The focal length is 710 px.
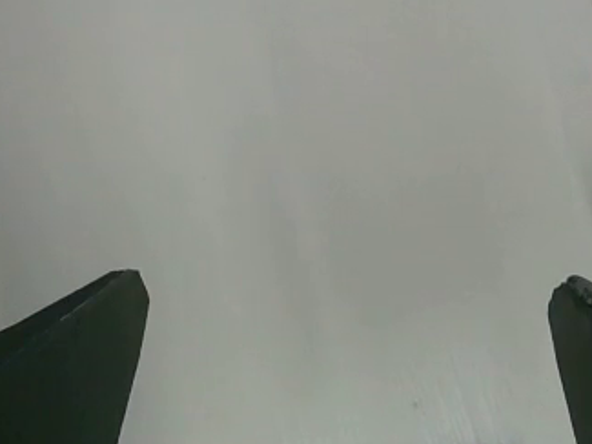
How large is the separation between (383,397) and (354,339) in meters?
0.04

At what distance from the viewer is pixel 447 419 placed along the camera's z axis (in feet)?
1.28

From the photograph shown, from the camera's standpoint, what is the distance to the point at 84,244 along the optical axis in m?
0.38

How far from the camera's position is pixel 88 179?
390 millimetres

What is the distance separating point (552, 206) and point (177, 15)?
0.26 m

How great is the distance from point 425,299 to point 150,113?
0.617 feet

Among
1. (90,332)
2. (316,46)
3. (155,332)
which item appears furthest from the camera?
(316,46)

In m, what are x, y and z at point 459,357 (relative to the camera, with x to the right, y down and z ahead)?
(0.093, 0.077, 0.400)

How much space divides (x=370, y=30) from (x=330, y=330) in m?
0.19

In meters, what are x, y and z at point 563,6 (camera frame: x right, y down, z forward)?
(0.183, -0.147, 0.471)

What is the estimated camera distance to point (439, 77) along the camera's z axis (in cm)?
44.1

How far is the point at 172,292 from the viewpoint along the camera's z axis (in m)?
0.38

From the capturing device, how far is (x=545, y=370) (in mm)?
406

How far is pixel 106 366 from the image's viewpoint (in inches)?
5.10

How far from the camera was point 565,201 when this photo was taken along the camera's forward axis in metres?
0.43

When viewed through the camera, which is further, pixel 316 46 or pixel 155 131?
pixel 316 46

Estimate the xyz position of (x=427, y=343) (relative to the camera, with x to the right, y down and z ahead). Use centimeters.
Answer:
(7.4, 6.8, 39.9)

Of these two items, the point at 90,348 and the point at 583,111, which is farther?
the point at 583,111

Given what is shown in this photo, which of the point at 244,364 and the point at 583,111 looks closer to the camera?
the point at 244,364

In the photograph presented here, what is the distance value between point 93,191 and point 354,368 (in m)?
0.17

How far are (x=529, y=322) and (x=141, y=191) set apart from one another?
0.768ft

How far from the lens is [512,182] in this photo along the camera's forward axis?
0.43 metres

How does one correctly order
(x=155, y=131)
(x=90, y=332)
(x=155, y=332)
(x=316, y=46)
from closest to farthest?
(x=90, y=332) → (x=155, y=332) → (x=155, y=131) → (x=316, y=46)
